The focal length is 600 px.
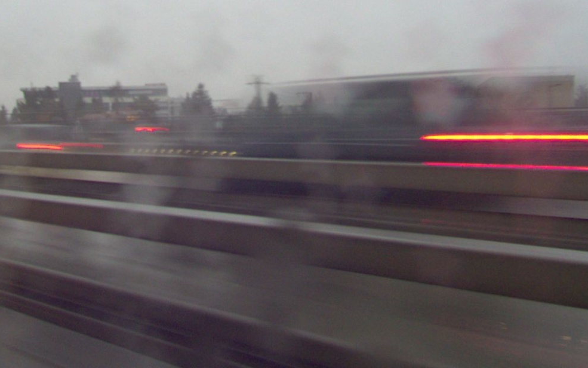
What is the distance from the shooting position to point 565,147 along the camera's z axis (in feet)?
17.6

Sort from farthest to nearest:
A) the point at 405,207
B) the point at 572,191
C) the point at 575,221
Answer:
the point at 405,207 > the point at 575,221 > the point at 572,191

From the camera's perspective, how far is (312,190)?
4.34 m

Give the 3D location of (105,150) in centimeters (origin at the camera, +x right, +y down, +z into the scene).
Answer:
(-480, -81, 1462)

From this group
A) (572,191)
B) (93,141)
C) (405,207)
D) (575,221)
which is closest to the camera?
(572,191)

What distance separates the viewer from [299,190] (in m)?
4.26

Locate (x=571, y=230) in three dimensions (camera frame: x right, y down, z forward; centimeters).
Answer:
(154, 24, 380)

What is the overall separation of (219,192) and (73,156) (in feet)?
34.1

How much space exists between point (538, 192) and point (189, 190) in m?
2.79

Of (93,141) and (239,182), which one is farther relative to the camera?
(93,141)

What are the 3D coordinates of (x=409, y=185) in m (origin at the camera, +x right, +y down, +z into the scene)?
(0.67, 0.00, 3.77)

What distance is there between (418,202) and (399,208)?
0.19 metres

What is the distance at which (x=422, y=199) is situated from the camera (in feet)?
13.4

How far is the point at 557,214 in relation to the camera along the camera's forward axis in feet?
12.4

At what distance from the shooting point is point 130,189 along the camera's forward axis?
548cm

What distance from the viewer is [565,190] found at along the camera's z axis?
133 inches

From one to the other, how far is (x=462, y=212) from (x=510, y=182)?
25.6 inches

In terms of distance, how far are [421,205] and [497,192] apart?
2.30ft

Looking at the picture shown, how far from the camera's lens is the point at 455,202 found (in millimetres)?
3868

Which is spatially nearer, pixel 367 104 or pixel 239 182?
pixel 239 182

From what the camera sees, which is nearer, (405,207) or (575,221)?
(575,221)

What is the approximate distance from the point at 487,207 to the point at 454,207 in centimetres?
23

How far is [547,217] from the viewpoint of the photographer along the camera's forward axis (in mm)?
3810
